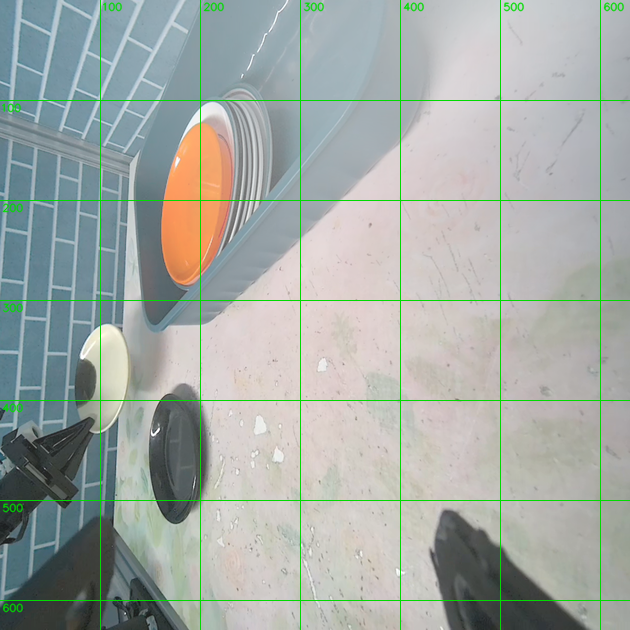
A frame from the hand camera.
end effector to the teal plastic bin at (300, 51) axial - 34.6 centimeters
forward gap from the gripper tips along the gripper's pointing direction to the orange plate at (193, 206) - 34.5 centimeters
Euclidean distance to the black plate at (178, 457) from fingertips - 40.6 centimeters
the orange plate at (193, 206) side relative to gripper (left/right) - left
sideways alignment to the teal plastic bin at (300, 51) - right 3.6 centimeters
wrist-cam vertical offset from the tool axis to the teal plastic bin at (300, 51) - up 15.4 centimeters
